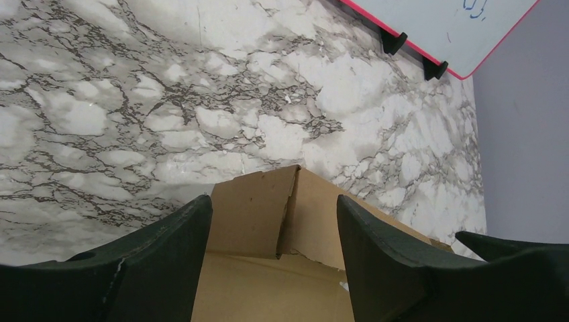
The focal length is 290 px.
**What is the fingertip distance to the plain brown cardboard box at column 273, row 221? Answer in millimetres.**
Approx. 14 millimetres.

